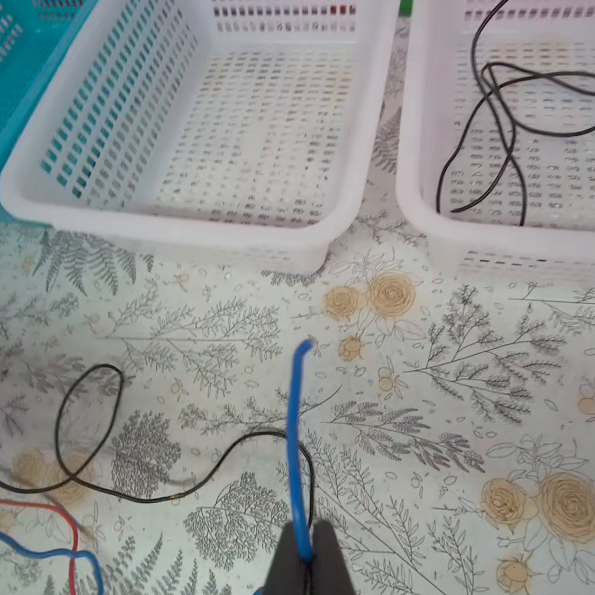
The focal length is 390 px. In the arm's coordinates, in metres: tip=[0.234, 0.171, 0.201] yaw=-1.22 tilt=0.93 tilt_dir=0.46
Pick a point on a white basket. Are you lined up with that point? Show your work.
White basket: pixel (194, 145)
Going straight down, the gripper lands at: (343, 533)
Offset right in the picture: about -0.140 m
Offset up in the picture: about 0.340 m
Picture right, in the arm's axes = (cos(yaw), sin(yaw)) = (cos(-1.22), sin(-1.22)) = (0.344, -0.939)
Picture up, in the arm's axes = (-sin(yaw), cos(yaw)) = (0.939, 0.344)
Move = offset right * picture right + offset up * picture up = -0.140 * (0.344, -0.939) + 0.340 * (0.939, 0.344) = (0.271, 0.248) m
New position = tip + move = (0.234, 0.171) + (0.271, 0.248) = (0.505, 0.419) m
Length of the move = sqrt(0.271^2 + 0.248^2) = 0.367 m
Lined up (within 0.02 m)? 0.367 >= 0.02, so no
